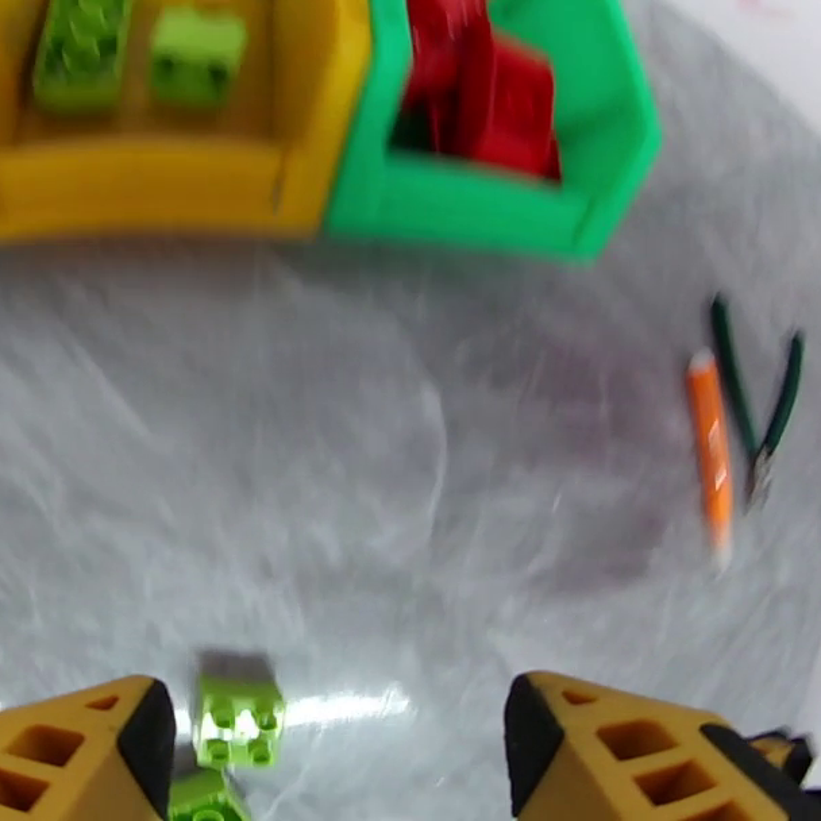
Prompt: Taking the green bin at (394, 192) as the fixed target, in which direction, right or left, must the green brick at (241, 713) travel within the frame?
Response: Right

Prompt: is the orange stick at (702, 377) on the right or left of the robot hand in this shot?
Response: Right

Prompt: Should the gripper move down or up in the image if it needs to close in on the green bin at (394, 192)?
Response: Up

